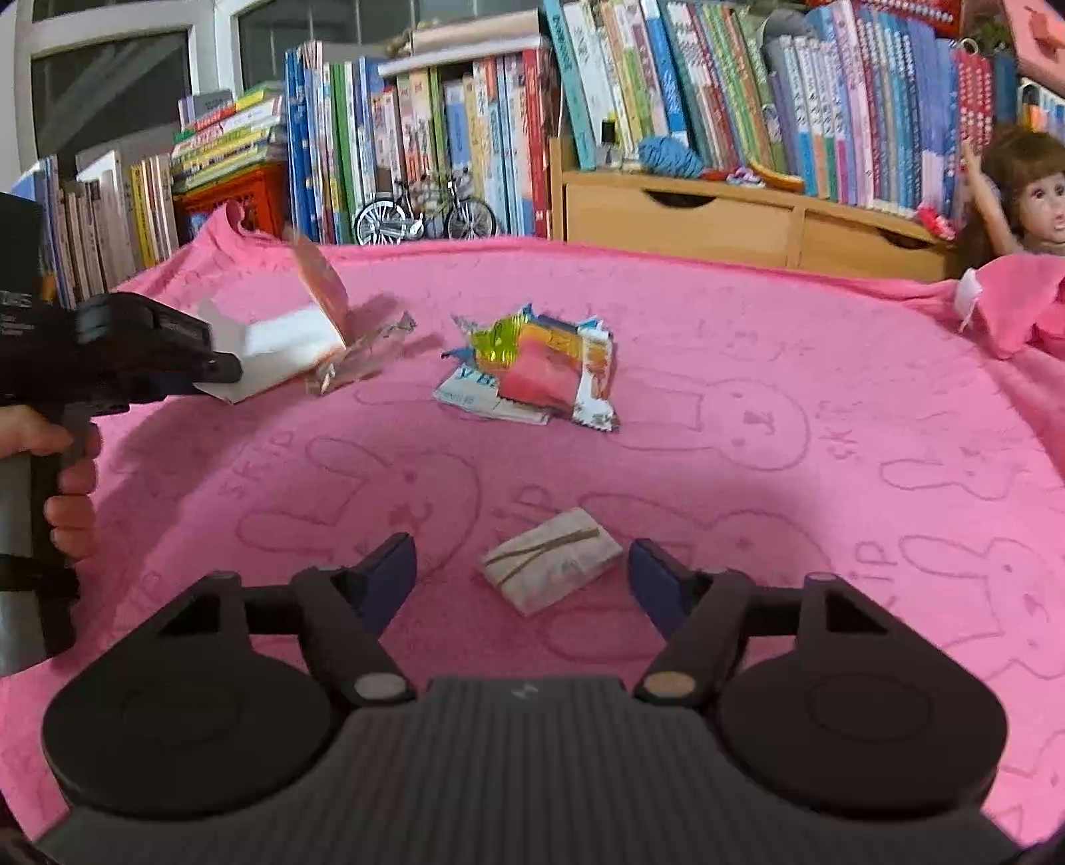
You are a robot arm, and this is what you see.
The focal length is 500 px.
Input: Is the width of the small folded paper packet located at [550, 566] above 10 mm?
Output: Yes
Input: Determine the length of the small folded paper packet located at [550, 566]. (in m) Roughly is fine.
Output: 0.04 m
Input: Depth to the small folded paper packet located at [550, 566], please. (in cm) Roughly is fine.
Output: 16 cm
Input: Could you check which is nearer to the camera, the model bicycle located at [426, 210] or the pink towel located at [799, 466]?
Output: The pink towel
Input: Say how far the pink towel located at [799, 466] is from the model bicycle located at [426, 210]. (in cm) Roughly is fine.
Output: 51 cm
